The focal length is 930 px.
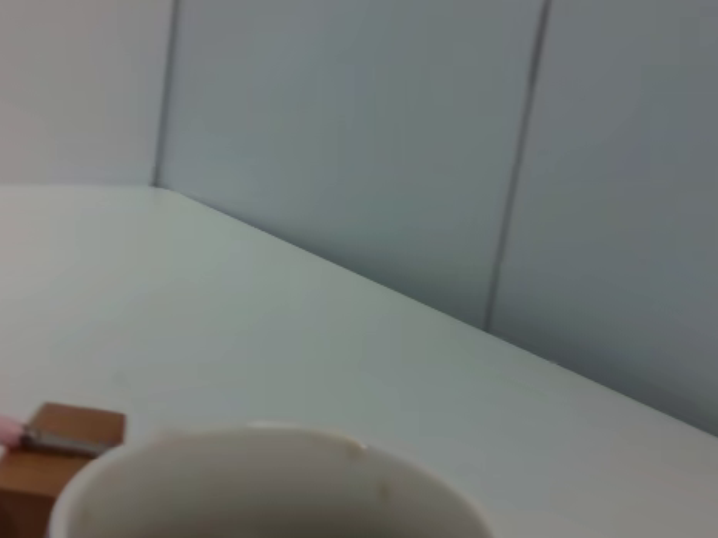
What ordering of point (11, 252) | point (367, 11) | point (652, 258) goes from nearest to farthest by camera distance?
point (652, 258) < point (11, 252) < point (367, 11)

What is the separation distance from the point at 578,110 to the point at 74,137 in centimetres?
43.7

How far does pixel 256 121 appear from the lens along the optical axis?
75.5 cm

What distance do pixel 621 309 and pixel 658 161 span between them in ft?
0.292

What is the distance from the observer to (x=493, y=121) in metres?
0.601

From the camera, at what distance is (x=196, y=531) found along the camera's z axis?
188 mm

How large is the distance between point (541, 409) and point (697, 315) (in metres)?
0.109

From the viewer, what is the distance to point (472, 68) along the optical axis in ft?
1.997

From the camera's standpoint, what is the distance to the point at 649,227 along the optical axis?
21.08 inches

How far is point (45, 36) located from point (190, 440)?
0.635 m

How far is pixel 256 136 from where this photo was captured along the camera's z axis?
0.757 m

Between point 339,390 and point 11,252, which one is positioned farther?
point 11,252

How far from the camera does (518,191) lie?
1.948ft

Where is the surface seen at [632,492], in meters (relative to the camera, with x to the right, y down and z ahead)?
(0.118, 0.097, 0.411)

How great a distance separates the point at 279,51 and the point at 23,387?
0.399m

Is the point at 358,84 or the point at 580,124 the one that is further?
the point at 358,84

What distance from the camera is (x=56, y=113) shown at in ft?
2.528

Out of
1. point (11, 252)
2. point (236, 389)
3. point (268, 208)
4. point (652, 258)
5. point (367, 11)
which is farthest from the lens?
point (268, 208)

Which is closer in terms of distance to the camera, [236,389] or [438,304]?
[236,389]

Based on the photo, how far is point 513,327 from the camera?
0.605 meters

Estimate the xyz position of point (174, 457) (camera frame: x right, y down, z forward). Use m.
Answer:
(-0.036, 0.037, 0.185)

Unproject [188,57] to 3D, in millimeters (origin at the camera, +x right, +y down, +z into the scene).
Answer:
(-148, -183, 806)

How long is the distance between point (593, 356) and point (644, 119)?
0.473ft
